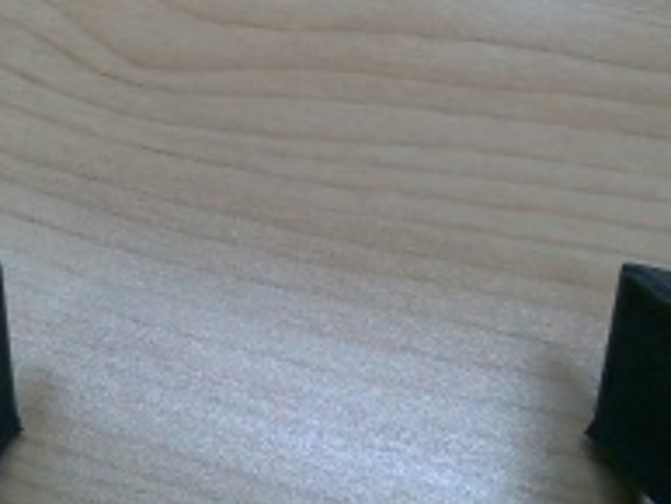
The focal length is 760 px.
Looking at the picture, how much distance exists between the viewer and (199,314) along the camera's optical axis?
10.8 centimetres

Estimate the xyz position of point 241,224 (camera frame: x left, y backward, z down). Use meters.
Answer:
(0.015, -0.116, -0.004)

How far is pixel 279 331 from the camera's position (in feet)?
0.357

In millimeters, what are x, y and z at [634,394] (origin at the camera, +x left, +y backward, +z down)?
(-32, -87, 16)

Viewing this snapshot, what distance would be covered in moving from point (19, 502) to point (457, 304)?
0.067 m

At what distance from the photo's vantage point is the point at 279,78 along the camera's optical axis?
13.1cm

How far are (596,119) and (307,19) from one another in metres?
0.053

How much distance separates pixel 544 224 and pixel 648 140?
0.026m

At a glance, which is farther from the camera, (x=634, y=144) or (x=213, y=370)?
(x=634, y=144)

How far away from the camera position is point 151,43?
133 mm

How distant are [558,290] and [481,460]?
29mm

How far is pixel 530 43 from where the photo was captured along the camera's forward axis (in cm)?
14.1

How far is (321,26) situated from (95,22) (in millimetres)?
41

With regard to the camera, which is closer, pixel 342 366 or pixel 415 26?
pixel 342 366

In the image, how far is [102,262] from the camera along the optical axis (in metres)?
0.111

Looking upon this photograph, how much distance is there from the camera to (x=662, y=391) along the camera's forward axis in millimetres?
84

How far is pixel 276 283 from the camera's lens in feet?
0.368

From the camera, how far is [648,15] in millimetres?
147

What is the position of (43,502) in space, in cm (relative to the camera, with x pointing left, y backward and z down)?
(3.8, -9.3, 3.3)
